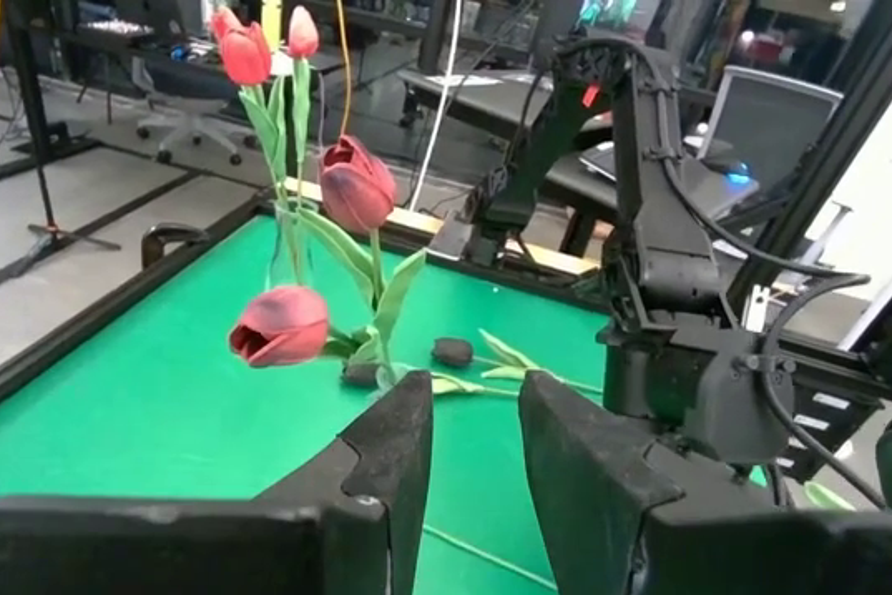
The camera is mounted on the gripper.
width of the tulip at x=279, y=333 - 4 cm
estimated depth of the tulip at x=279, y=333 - 21 cm
